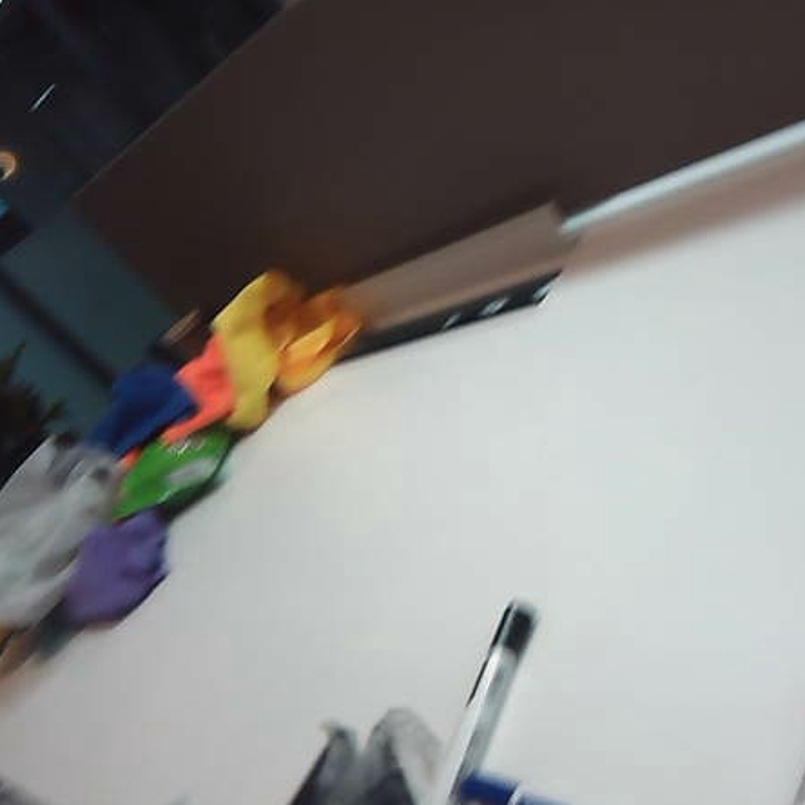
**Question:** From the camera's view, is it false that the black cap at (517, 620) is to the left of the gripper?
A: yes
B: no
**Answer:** A

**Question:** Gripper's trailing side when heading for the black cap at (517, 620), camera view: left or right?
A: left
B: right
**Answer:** A

